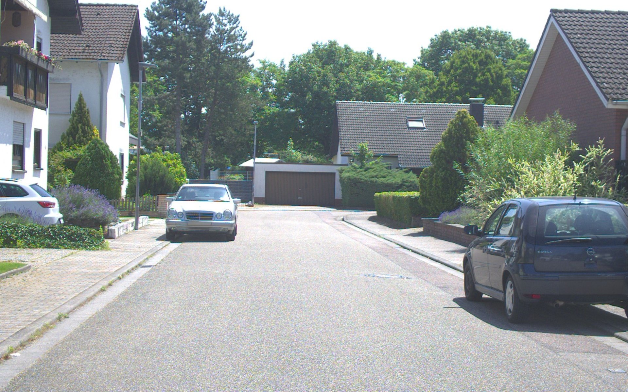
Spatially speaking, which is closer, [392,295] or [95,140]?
[392,295]

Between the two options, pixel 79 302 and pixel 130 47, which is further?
pixel 130 47

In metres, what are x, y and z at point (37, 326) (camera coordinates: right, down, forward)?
(-2.69, 1.32, 11.00)

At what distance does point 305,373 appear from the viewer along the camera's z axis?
28.4 ft

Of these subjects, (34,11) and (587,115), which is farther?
(34,11)

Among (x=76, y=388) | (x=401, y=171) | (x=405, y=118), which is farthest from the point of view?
(x=405, y=118)

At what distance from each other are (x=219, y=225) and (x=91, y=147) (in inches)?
695

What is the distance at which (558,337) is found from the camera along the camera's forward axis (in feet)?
37.3

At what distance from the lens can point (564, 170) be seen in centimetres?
2589

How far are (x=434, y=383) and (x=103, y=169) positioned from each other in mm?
35837

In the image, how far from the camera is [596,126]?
29201 mm

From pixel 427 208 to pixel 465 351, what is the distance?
29.7m

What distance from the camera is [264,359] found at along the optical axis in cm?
934

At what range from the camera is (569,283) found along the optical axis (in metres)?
12.2

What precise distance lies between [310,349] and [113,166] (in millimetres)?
34303

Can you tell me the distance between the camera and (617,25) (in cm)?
3040

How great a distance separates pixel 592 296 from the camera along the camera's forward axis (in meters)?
12.2

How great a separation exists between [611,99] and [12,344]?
21.1m

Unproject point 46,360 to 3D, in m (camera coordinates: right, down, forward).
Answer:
(-2.20, 1.39, 9.29)

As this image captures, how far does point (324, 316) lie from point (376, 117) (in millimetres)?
61794

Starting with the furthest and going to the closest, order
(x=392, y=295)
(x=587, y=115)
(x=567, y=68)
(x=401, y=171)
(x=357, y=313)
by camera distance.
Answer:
(x=401, y=171) > (x=567, y=68) > (x=587, y=115) > (x=392, y=295) > (x=357, y=313)

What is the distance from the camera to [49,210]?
2499 cm

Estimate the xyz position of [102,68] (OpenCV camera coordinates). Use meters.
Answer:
(-8.87, -5.23, 47.59)
